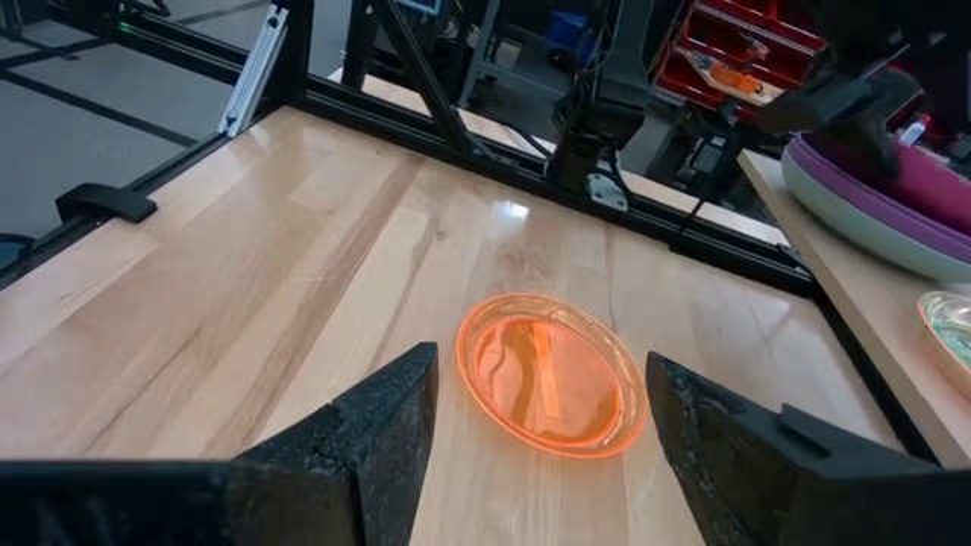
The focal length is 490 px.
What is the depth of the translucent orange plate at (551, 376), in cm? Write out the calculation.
Actual size ~ 15.9 cm
Edge pixels: (459, 329), (644, 421)
Size in pixels = sqrt((644 - 459)**2 + (421 - 329)**2) = 207 px
Distance from the camera = focal length * actual size / size in pixels = 490 * 15.9 / 207 = 37.6 cm
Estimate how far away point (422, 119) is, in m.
0.616
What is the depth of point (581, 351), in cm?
41.6
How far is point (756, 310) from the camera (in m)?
0.561
